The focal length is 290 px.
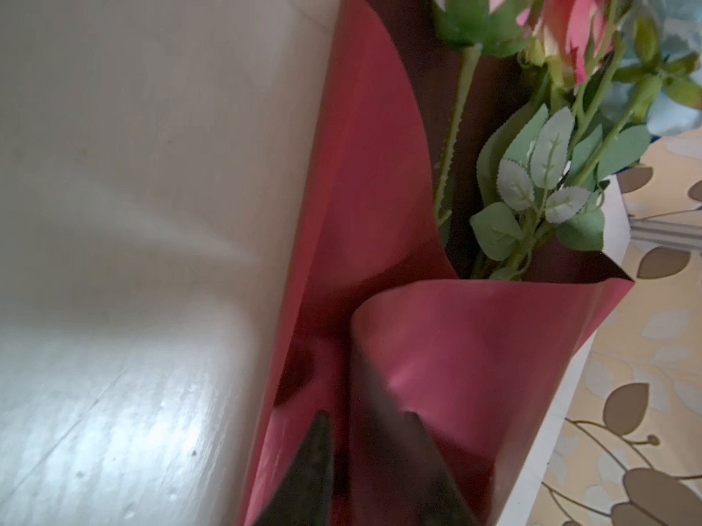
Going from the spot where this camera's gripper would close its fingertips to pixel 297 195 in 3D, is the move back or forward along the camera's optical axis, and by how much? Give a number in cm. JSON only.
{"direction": "forward", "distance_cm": 2.2}

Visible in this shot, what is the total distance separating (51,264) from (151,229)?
0.023 meters

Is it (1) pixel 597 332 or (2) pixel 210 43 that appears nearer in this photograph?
(2) pixel 210 43

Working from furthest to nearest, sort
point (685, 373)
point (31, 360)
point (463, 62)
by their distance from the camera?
1. point (685, 373)
2. point (463, 62)
3. point (31, 360)

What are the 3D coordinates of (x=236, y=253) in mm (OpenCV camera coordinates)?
(-41, -3, 108)

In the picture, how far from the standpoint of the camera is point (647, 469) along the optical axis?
1.656 ft

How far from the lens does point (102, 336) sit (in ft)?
0.299

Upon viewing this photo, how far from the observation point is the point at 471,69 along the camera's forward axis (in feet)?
0.399

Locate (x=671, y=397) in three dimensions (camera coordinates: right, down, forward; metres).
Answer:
(0.586, 0.229, 0.500)

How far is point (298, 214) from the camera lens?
0.119 m

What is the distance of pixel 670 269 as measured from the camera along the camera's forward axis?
0.532 m

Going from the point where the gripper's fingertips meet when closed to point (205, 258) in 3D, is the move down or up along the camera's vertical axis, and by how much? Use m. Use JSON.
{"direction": "up", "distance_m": 0.052}

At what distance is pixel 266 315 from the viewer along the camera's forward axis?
121 millimetres

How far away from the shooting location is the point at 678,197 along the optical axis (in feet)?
1.406

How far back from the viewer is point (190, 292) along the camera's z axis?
0.334 feet

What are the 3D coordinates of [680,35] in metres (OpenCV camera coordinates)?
(0.154, -0.099, 0.127)

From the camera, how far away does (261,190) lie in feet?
0.355

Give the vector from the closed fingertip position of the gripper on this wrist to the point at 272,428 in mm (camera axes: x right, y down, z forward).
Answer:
(-38, 15, 33)

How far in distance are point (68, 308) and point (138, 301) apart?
1.5cm

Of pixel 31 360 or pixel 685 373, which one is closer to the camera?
pixel 31 360

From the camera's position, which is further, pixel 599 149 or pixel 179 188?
pixel 599 149

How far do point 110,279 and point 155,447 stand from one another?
0.194 feet

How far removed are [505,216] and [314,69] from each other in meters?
0.124

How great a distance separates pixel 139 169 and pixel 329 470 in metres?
0.093

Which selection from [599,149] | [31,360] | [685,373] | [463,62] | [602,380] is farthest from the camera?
[602,380]

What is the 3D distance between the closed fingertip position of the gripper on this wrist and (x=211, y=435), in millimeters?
66

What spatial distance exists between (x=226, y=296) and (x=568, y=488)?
0.804 meters
